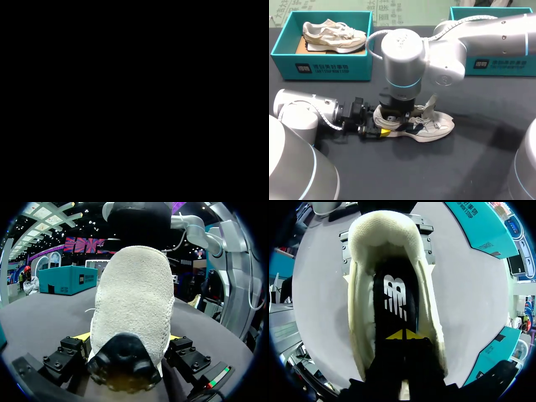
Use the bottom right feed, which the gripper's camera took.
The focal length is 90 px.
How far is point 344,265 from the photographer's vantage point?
0.291ft

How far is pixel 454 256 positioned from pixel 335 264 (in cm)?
25.9

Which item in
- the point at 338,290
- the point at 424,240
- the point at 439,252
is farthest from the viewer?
the point at 439,252

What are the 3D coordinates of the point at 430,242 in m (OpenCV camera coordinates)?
(0.038, -0.083, 0.109)

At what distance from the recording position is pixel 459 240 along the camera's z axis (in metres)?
0.165

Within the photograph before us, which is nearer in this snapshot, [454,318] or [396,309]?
[396,309]

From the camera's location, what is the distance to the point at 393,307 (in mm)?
111

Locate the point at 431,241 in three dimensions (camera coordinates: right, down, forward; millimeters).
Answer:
(58, -120, 155)

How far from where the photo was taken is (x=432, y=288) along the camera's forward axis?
0.220ft

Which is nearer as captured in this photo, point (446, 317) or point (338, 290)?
point (338, 290)

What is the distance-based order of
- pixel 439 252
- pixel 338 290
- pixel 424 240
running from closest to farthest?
pixel 424 240 < pixel 338 290 < pixel 439 252

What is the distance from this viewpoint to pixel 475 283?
0.172 m

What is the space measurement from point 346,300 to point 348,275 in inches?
2.76

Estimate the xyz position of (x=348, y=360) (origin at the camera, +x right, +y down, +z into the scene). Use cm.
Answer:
(-13.3, 15.1, 13.9)

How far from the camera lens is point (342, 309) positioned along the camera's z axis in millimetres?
138

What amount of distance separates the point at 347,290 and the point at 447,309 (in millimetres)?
198

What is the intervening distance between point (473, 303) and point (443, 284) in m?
0.108

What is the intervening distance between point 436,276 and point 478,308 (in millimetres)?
158

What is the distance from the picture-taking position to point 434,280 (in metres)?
0.158

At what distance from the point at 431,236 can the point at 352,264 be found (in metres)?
0.176

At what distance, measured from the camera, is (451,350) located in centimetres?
16.9

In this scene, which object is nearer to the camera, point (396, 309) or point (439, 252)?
point (396, 309)

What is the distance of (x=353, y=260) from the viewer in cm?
6.1
